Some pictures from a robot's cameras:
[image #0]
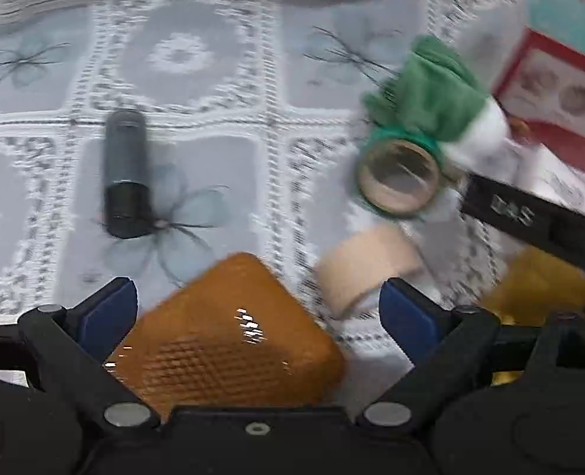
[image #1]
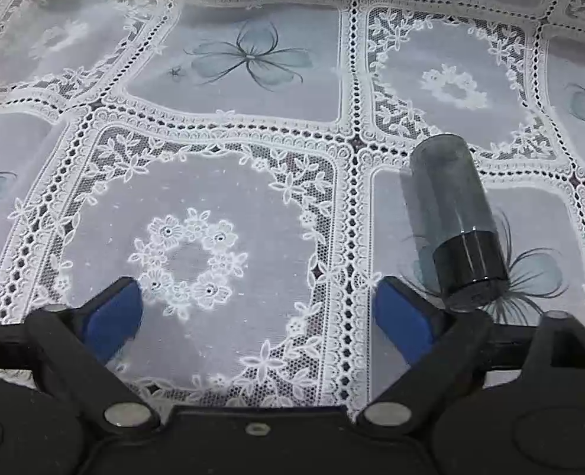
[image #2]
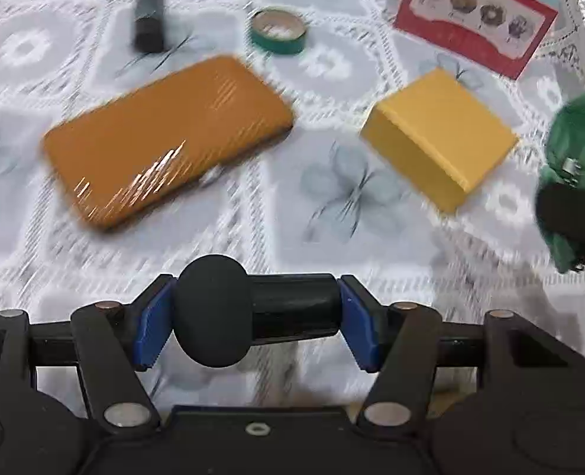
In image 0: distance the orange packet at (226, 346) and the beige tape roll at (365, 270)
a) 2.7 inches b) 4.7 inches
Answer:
a
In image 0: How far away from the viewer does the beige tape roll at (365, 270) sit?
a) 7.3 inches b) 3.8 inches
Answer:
a
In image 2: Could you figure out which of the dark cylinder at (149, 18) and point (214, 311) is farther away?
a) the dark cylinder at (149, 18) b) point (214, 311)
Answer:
a
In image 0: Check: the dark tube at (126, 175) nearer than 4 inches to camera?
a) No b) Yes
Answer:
a
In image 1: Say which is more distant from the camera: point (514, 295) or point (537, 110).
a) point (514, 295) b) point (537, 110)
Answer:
b
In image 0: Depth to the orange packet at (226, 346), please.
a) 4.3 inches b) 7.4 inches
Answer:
b
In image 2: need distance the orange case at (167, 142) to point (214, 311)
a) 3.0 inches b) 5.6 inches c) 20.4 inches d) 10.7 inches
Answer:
b
